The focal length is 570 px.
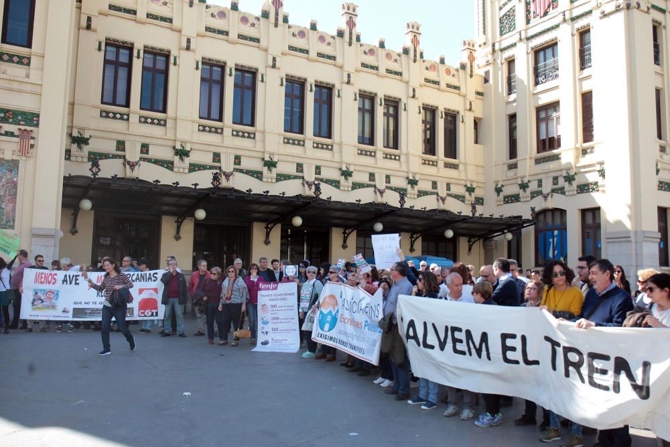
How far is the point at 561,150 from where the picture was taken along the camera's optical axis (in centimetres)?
2269

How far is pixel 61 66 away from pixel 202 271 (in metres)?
7.29

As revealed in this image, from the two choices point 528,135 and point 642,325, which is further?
point 528,135

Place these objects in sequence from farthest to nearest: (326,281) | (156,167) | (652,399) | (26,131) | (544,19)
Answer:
(544,19) → (156,167) → (26,131) → (326,281) → (652,399)

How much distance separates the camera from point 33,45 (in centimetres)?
1573

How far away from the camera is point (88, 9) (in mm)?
18266

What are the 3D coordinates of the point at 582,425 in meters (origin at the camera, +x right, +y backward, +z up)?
(2.65, -6.09, -2.16)

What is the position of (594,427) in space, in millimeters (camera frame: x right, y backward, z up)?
(2552, -5590, -2002)

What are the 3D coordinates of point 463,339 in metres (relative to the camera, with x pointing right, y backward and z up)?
(1.63, -7.17, -1.46)

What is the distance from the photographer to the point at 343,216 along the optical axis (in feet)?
67.0

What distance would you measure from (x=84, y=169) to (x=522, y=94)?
17.6 metres

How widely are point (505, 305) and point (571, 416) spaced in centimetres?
158

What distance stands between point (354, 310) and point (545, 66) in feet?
60.6

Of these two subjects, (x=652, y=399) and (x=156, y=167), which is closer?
(x=652, y=399)

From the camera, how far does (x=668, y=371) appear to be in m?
5.16

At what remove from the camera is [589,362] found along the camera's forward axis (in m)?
5.76

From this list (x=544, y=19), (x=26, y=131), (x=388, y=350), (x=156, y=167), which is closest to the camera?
(x=388, y=350)

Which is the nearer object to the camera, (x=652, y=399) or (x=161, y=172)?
(x=652, y=399)

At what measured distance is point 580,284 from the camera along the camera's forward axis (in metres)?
9.64

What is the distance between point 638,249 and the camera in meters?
20.0

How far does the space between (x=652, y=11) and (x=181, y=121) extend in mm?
18308

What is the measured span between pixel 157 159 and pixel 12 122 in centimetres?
466

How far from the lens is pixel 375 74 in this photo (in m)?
23.4
